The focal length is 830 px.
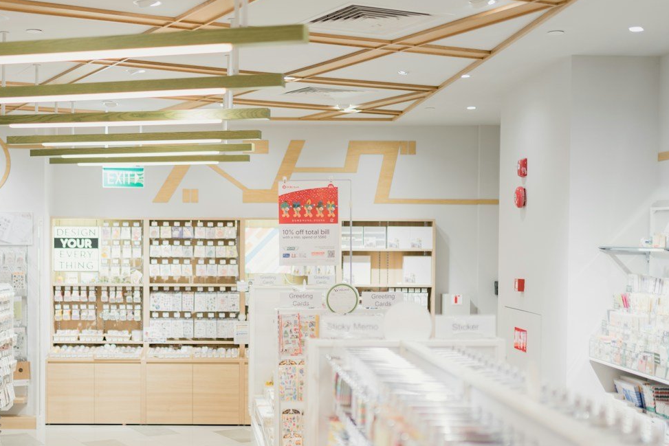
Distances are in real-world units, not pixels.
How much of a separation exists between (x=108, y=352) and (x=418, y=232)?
4112 millimetres

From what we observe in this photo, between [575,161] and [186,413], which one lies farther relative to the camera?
[186,413]

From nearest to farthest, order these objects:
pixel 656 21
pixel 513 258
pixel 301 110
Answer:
pixel 656 21 < pixel 513 258 < pixel 301 110

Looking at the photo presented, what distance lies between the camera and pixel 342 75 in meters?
7.68

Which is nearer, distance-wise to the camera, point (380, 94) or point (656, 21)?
point (656, 21)

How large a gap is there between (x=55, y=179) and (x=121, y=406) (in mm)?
2940

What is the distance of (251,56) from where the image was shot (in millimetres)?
6984

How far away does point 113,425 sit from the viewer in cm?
956

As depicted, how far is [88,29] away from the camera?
591 cm

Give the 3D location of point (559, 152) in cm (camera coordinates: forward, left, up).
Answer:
(691, -179, 55)

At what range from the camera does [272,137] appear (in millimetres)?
10459

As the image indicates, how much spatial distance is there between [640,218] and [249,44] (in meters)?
4.38

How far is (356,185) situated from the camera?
10.5 metres

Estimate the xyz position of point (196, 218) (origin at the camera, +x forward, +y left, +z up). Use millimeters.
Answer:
(10241, 1718, 61)

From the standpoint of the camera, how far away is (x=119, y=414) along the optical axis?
31.5ft

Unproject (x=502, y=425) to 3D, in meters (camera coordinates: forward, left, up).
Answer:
(2.21, -0.44, -0.54)

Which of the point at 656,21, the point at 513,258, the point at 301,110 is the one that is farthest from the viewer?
the point at 301,110

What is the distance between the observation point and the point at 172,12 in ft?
18.2

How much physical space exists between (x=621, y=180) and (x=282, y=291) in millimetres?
2911

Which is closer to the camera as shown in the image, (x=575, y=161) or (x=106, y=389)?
(x=575, y=161)

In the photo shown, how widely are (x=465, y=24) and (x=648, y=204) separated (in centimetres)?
216

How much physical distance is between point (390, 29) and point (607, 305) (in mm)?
2747

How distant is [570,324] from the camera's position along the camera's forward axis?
6631 mm
